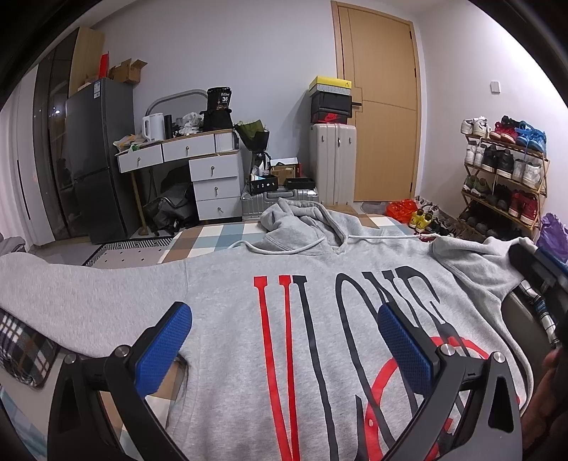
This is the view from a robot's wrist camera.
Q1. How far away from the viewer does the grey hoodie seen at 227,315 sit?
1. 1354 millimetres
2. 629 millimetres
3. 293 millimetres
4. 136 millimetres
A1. 3

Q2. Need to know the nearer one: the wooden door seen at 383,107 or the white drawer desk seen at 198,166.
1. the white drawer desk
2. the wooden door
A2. 1

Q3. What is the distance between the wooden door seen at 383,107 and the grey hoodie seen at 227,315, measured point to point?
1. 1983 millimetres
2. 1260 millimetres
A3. 1

